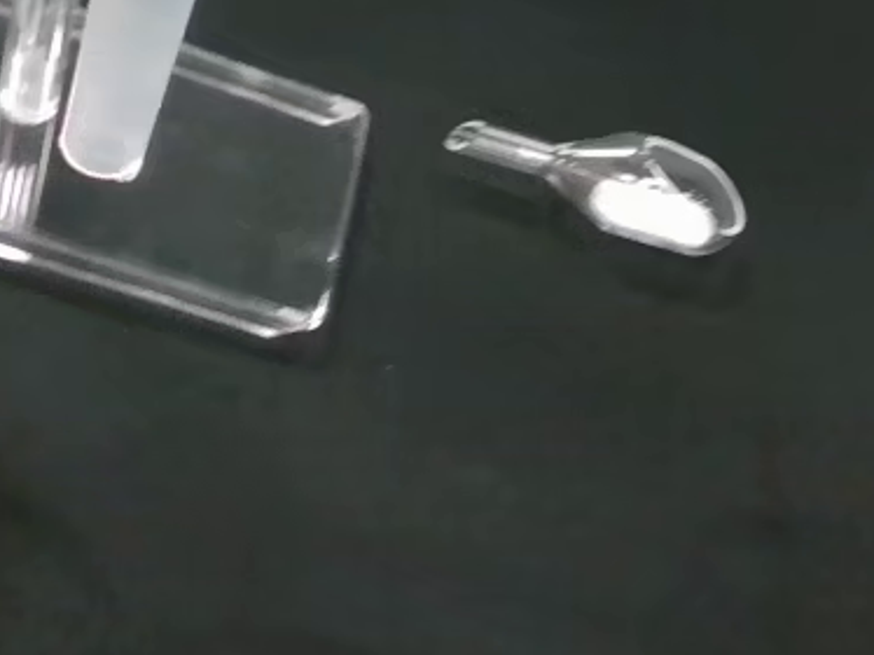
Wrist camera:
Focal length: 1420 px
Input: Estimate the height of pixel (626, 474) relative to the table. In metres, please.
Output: ~0.00 metres
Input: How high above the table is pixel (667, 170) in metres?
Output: ~0.02 metres
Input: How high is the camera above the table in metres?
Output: ~0.33 metres
